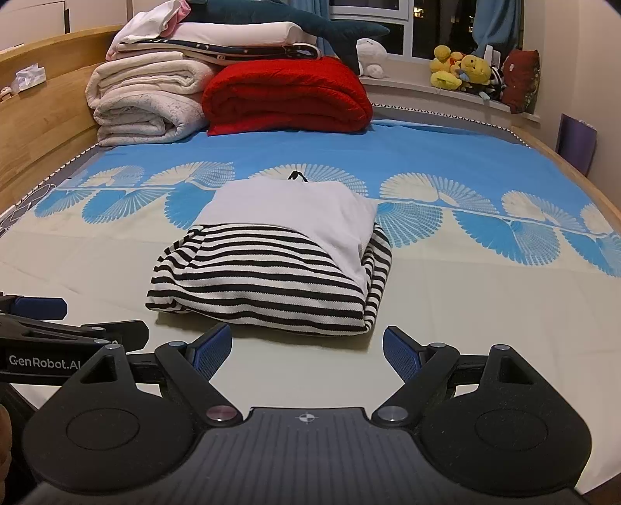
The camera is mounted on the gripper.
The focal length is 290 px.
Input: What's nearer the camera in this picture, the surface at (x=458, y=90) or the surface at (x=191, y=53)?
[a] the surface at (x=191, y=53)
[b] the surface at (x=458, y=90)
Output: a
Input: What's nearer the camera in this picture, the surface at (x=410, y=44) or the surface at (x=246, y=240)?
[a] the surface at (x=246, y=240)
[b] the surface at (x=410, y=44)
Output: a
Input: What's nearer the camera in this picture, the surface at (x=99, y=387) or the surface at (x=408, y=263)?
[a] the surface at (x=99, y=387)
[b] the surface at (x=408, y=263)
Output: a
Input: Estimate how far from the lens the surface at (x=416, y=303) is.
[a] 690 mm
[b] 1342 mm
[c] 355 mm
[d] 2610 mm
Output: c
